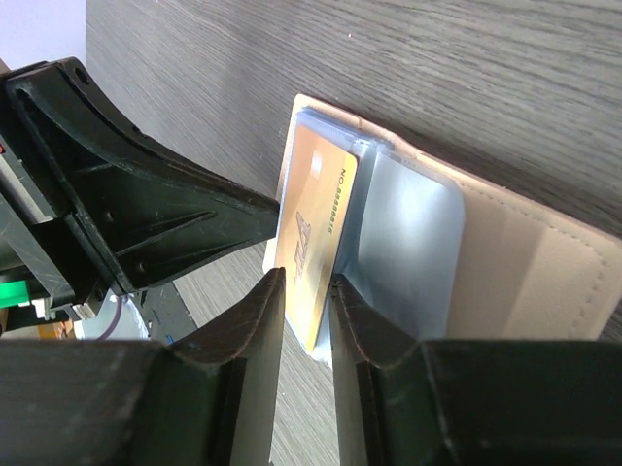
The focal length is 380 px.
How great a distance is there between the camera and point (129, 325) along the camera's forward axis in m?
0.482

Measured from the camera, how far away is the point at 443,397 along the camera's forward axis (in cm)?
3.3

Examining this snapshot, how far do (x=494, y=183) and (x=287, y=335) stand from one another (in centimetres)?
14.7

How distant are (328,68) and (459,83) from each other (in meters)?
0.067

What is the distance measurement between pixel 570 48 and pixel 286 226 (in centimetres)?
12.0

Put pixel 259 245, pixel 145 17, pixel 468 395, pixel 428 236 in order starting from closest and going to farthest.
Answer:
pixel 468 395 → pixel 428 236 → pixel 259 245 → pixel 145 17

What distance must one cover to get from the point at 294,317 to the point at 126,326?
15.93 inches

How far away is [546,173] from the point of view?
0.355 ft

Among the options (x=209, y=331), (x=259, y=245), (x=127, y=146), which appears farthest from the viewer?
(x=259, y=245)

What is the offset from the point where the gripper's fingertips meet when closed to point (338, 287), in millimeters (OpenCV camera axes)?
(11, 0, -27)

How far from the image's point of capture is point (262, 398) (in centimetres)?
8.7

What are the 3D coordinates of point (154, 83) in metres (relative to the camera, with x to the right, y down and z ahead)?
(-0.142, -0.134, 0.339)

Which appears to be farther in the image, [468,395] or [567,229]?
[567,229]

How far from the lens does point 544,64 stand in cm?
10.6

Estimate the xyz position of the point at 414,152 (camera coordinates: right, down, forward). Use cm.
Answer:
(3.5, -2.7, 13.0)

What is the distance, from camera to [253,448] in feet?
0.257

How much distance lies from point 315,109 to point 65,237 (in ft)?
0.400

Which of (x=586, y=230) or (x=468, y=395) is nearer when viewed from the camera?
(x=468, y=395)

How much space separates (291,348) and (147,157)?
128 millimetres

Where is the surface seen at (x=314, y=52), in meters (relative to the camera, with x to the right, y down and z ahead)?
(0.001, -0.084, 0.177)

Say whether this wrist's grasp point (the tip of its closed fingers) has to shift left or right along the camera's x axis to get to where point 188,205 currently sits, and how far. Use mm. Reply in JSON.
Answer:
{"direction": "left", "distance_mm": 55}

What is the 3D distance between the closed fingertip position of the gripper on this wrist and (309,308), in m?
0.015

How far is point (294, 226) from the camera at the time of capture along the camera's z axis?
0.167 m

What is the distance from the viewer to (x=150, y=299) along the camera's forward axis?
0.406m

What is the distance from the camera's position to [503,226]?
108mm

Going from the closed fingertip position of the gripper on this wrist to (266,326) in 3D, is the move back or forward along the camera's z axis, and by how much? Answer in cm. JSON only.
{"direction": "back", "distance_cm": 5.7}
